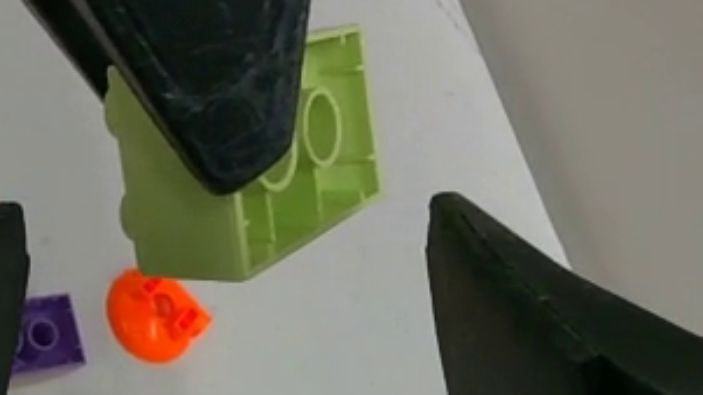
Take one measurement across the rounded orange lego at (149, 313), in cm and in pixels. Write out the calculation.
Physical span: about 4.6 cm
Edges: (116, 280), (186, 349)
Apparent span = sqrt((186 - 116)^2 + (349 - 280)^2) = 98 px
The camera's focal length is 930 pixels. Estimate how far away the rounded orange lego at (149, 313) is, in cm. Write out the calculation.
Depth = focal length * physical span / apparent span = 930 * 4.6 / 98 = 43.7 cm
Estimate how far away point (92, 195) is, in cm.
45.7
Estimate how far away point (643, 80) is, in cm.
68.1
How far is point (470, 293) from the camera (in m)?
0.118
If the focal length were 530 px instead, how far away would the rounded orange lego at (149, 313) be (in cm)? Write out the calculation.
Depth = focal length * physical span / apparent span = 530 * 4.6 / 98 = 24.9 cm
